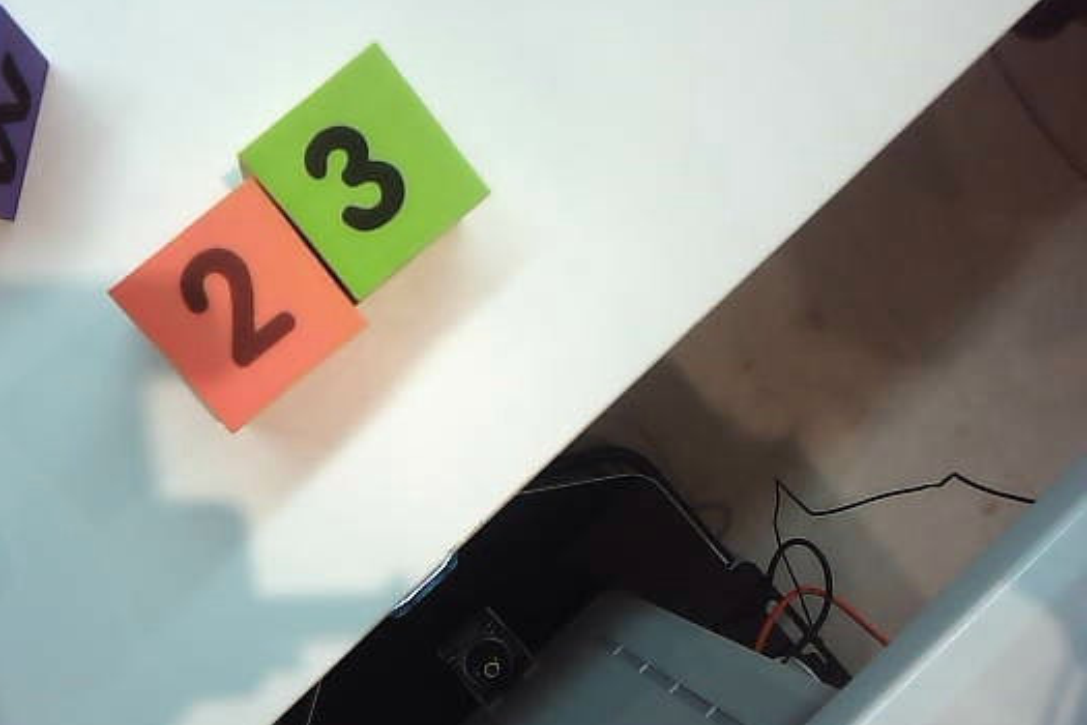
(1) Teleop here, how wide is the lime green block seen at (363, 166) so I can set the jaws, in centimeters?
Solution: 4.9 cm
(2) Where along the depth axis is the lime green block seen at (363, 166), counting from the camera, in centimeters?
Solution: 26.0 cm
